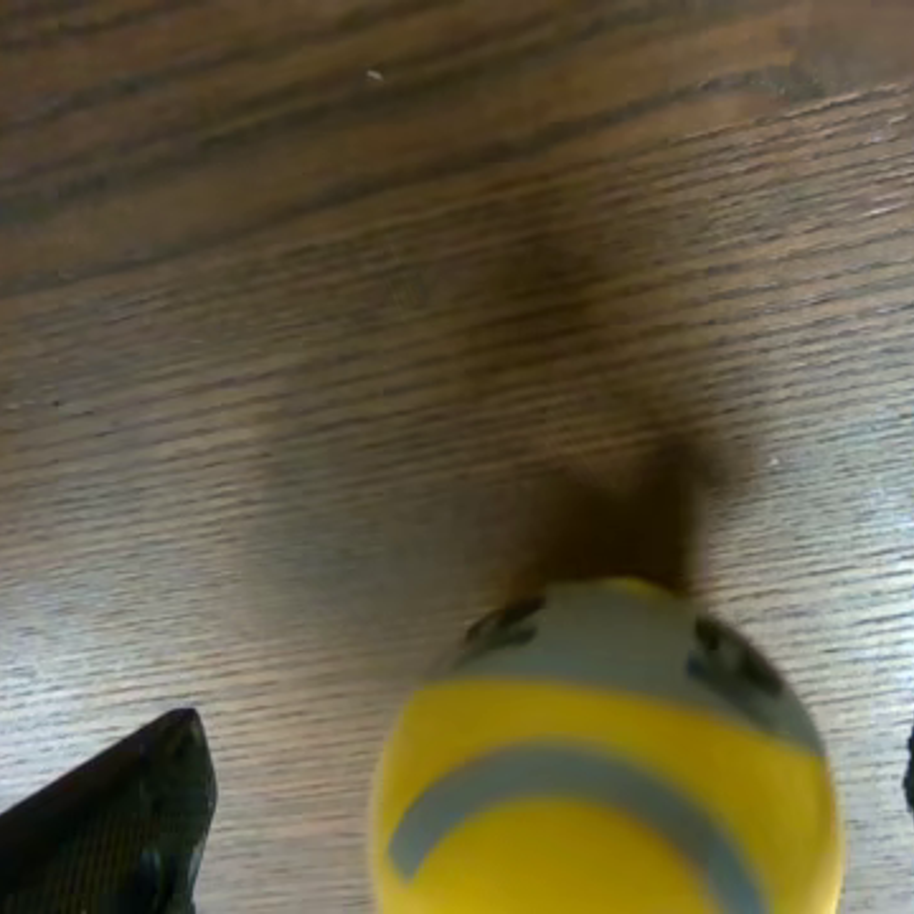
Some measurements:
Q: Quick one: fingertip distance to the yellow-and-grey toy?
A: 1.1 cm.
